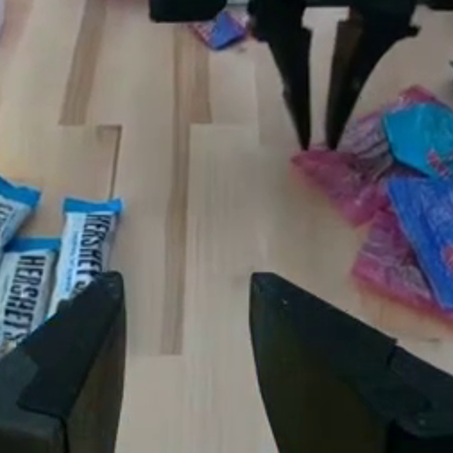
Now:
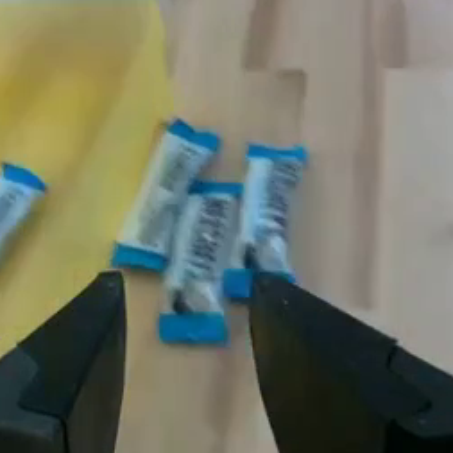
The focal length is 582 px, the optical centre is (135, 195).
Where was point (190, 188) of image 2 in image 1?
[7, 246]
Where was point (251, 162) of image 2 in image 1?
[68, 216]
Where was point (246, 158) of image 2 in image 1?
[62, 212]
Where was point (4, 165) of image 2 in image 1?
out of view
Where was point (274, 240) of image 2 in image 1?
hidden
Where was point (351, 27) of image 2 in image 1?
[162, 85]
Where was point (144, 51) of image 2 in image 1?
out of view
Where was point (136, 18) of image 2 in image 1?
out of view
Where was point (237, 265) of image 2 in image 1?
hidden
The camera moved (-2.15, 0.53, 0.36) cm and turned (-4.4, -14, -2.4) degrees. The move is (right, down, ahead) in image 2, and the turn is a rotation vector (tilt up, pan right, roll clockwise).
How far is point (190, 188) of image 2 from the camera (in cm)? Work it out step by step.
In image 1: (7, 246)
Lens distortion: small
Corrected for the turn = (7, 246) rotated by (4.4, 14, 2.4) degrees = (150, 198)
Shift in x = 150 - 190 = -40 px
Pixels from centre = 150 - 135 = 15 px
Depth = (focal length × move right - pixels from centre × move ahead) / shift = (582 × (-2.15) - 15 × 0.36) / (-40) = (-1251.3 - 5.4) / (-40) = -1256.7 / (-40) = 31.4 cm
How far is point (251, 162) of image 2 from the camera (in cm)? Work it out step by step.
In image 1: (68, 216)
Lens distortion: small
Corrected for the turn = (68, 216) rotated by (4.4, 14, 2.4) degrees = (211, 171)
Shift in x = 211 - 251 = -40 px
Pixels from centre = 211 - 135 = 76 px
Depth = (focal length × move right - pixels from centre × move ahead) / shift = (582 × (-2.15) - 76 × 0.36) / (-40) = (-1251.3 - 27.36) / (-40) = -1278.66 / (-40) = 32.0 cm
